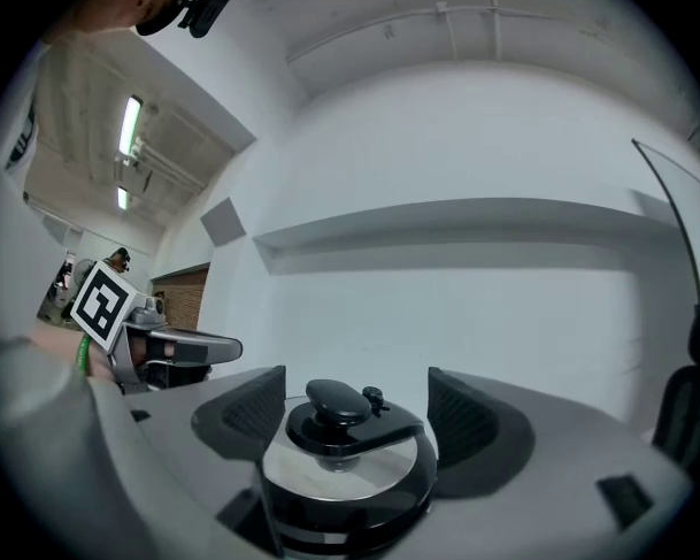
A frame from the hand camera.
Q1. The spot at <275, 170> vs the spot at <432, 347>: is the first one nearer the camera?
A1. no

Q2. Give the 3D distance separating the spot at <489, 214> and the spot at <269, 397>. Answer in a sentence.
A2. A straight line from the spot at <489, 214> to the spot at <269, 397> would be 0.627 meters long.

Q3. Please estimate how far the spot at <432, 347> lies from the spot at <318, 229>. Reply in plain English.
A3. Straight-line distance, the spot at <432, 347> to the spot at <318, 229>: 0.577 meters.

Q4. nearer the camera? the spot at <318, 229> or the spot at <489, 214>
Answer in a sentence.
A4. Looking at the spot at <318, 229> and the spot at <489, 214>, what sits nearer the lens is the spot at <489, 214>.

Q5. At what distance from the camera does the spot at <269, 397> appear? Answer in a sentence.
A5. From where the picture was taken, the spot at <269, 397> is about 0.067 meters away.

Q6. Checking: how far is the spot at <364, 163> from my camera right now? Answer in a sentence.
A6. In camera coordinates, the spot at <364, 163> has a depth of 0.577 meters.

